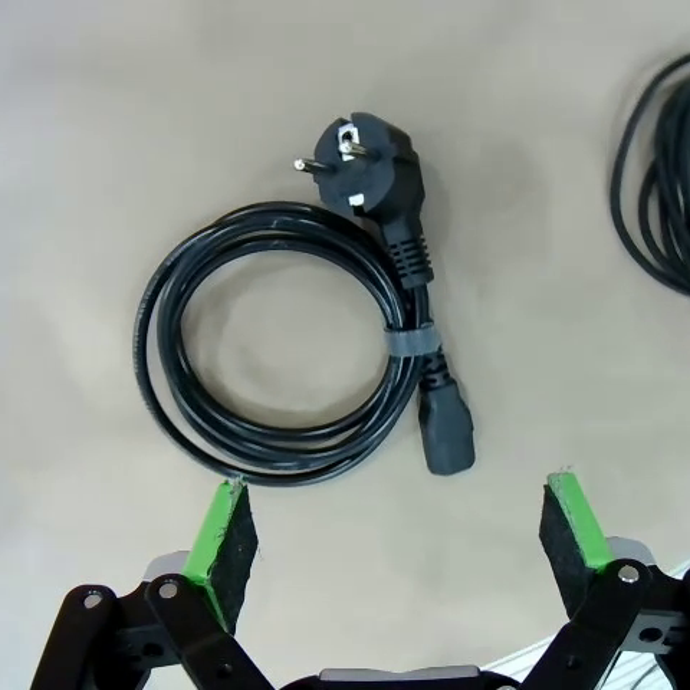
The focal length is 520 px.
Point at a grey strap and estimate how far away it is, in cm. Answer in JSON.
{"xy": [420, 341], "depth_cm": 20.6}
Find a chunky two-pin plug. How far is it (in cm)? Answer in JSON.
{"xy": [365, 171], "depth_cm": 17.2}
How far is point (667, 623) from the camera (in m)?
0.086
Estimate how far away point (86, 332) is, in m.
0.221
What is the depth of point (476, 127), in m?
0.203
